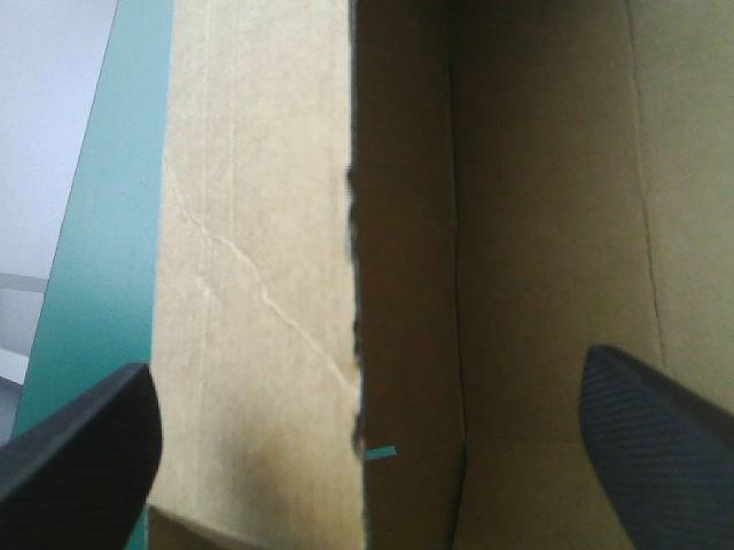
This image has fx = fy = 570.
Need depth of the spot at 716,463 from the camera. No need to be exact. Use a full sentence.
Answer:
The spot at 716,463 appears at a camera distance of 8 cm.
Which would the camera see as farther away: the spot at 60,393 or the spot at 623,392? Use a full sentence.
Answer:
Measured from the camera, the farther of the spot at 60,393 and the spot at 623,392 is the spot at 60,393.
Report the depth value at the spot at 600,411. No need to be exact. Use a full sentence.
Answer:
Judging by eye, the spot at 600,411 is 11 cm from the camera.
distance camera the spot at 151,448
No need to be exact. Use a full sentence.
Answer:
The camera's distance to the spot at 151,448 comes out to 11 cm.
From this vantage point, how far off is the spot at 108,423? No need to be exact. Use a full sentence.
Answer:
Looking through the camera, the spot at 108,423 is about 10 cm away.
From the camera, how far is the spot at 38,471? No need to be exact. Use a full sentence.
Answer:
The spot at 38,471 sits 8 cm from the camera.
